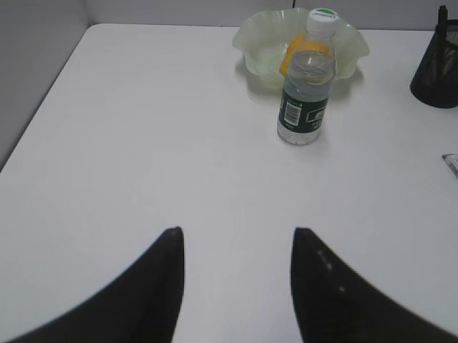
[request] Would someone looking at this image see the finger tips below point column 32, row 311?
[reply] No.
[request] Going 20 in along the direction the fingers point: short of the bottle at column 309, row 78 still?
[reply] no
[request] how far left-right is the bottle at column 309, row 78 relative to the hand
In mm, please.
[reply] Best guess: 87 mm to the right.
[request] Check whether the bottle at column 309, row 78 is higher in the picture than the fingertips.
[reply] Yes.
